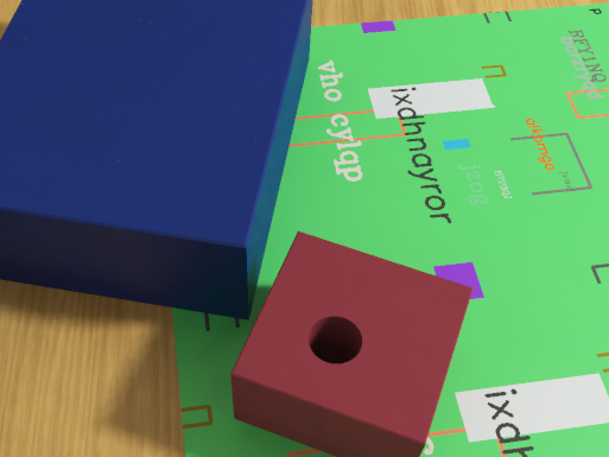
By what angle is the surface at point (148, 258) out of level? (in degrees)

90°.

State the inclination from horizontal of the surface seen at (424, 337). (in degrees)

0°.

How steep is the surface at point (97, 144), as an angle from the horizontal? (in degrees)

0°.

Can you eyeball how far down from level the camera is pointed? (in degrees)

53°.

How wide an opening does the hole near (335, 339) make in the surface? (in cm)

1.8 centimetres.

